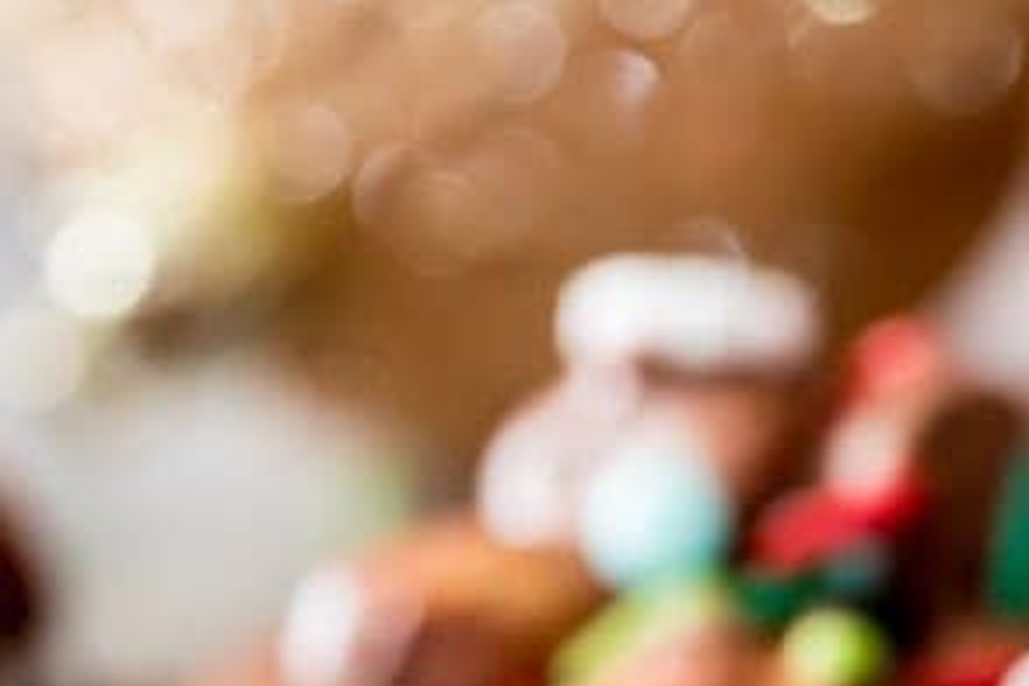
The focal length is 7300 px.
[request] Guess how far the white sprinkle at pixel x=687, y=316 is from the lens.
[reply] 27.3 cm
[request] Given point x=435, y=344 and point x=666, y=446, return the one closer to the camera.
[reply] point x=666, y=446
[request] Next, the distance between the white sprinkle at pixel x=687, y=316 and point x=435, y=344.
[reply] 4.2 cm
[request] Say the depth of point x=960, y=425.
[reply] 26.9 cm
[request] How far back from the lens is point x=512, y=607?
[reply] 27.0 cm
